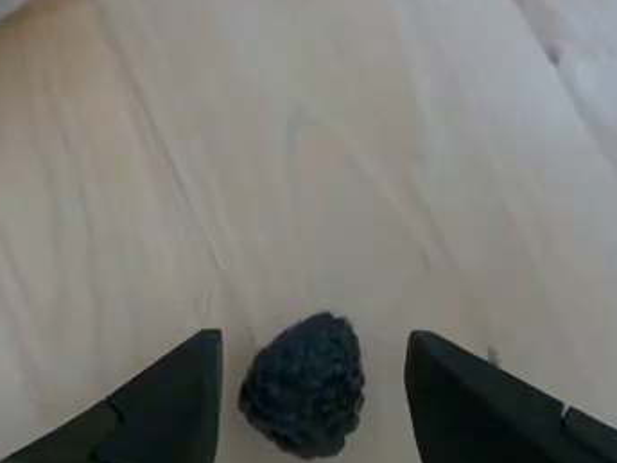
Question: What is the distance between the spot at pixel (239, 390) and the spot at pixel (128, 61), measured point to point?
a. 7.8 cm
b. 15.9 cm
Answer: a. 7.8 cm

Question: What is the distance between the spot at pixel (583, 266) and the spot at pixel (255, 297), measured point to point?
a. 14.6 cm
b. 2.0 cm
c. 7.6 cm
d. 3.9 cm
Answer: c. 7.6 cm

Question: What is the distance between the spot at pixel (300, 365) and the spot at pixel (176, 94), measured point to point?
a. 14.3 cm
b. 6.7 cm
Answer: b. 6.7 cm

Question: Estimate the distance from the camera to the spot at pixel (237, 451).
a. 6.0 cm
b. 22.4 cm
c. 11.6 cm
d. 43.3 cm
Answer: c. 11.6 cm

Question: Find the depth of the spot at pixel (128, 61).
a. 78.7 cm
b. 23.8 cm
c. 43.3 cm
d. 13.1 cm
Answer: d. 13.1 cm

